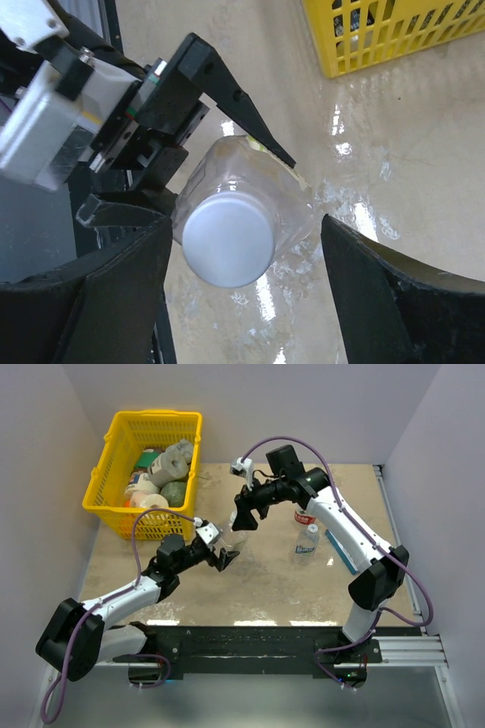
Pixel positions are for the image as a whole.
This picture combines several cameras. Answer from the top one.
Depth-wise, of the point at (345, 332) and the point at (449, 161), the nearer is the point at (345, 332).
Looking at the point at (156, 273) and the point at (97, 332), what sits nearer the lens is the point at (97, 332).
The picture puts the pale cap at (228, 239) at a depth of 124 millimetres.
